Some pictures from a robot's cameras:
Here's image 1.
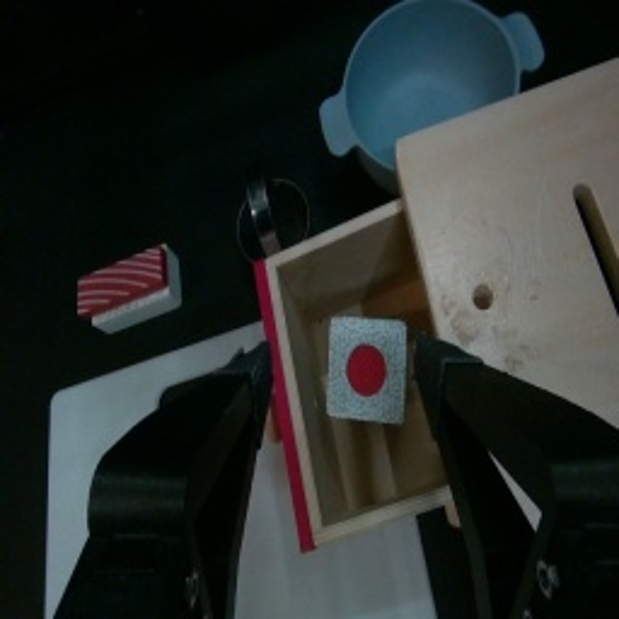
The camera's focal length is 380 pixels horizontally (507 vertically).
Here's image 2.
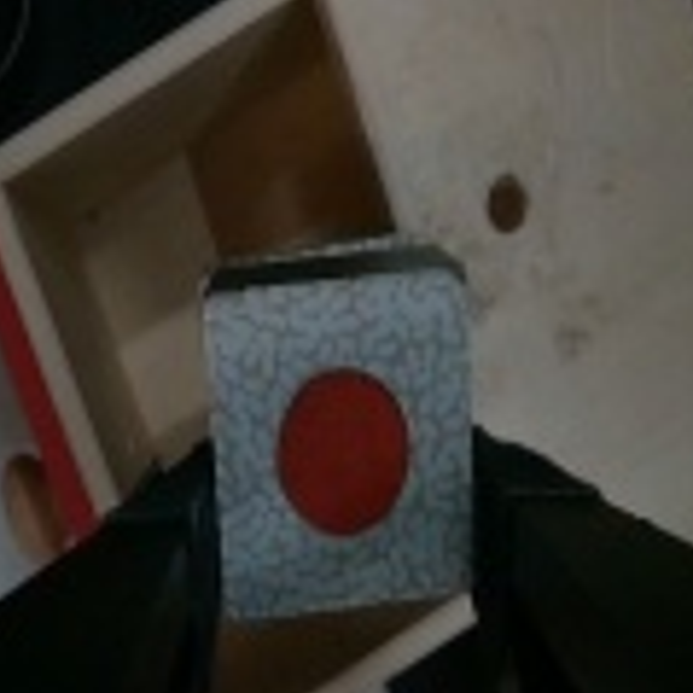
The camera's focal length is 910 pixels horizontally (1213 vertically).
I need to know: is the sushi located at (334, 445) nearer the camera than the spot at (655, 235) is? yes
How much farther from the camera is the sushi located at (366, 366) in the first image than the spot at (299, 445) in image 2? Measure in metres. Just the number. 0.056
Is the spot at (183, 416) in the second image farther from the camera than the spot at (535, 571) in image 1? yes
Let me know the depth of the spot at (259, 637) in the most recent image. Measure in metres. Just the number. 0.246
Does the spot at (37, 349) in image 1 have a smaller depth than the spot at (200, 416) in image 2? no
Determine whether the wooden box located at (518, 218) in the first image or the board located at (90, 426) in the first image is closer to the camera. wooden box
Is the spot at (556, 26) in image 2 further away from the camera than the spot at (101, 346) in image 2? no
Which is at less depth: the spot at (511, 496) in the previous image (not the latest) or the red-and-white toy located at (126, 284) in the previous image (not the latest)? spot at (511, 496) in the previous image (not the latest)
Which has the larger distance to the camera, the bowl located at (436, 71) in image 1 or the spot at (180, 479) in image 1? bowl located at (436, 71) in image 1
